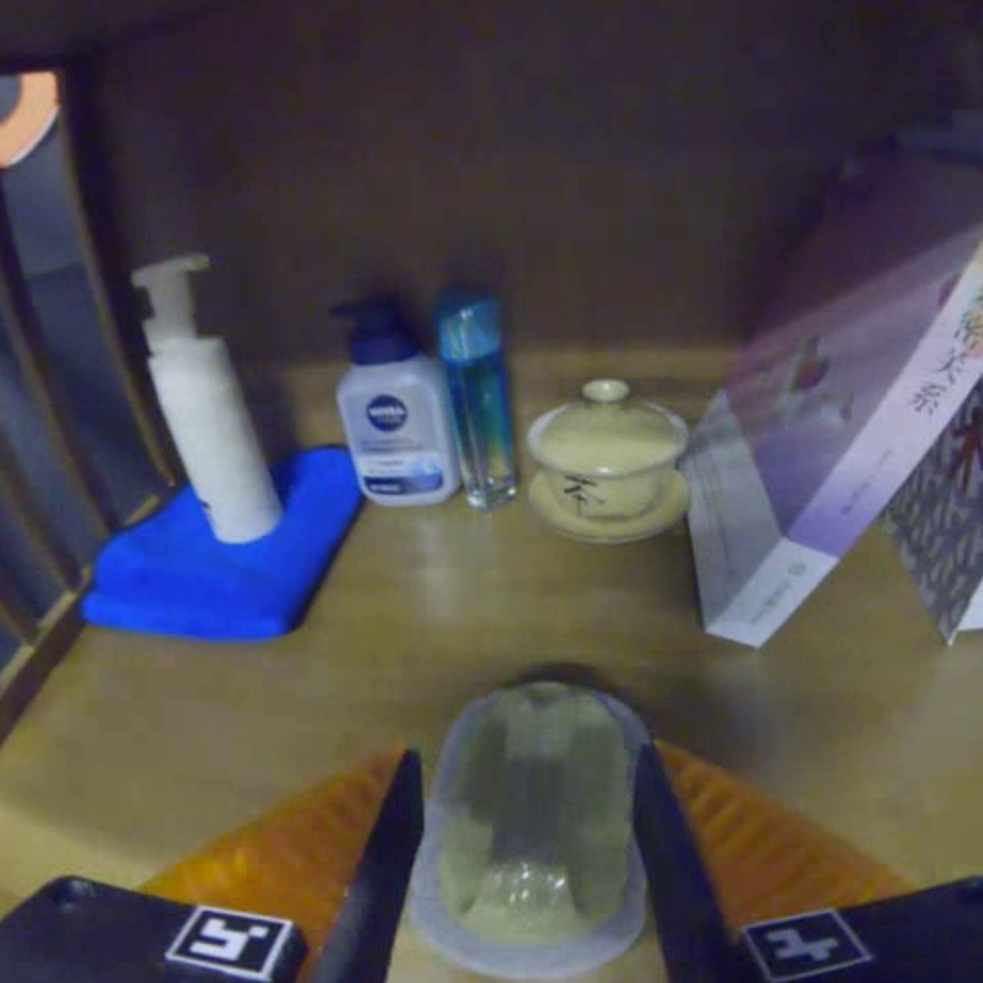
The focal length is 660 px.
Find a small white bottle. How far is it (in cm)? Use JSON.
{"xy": [397, 425], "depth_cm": 35.3}
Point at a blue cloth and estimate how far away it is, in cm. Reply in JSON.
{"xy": [216, 567], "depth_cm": 31.2}
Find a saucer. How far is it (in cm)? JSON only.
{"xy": [612, 526], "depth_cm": 33.2}
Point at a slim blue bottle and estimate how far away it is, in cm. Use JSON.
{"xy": [477, 395], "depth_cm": 33.9}
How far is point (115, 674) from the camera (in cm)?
26.9
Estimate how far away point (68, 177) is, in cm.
27.6
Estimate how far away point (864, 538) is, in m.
0.32
